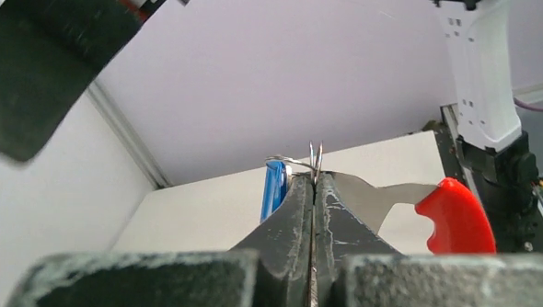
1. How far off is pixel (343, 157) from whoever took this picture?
829 mm
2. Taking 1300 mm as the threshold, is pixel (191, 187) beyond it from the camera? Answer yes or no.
no
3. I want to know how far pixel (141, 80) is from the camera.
913 mm
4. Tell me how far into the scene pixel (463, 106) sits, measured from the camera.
459 mm
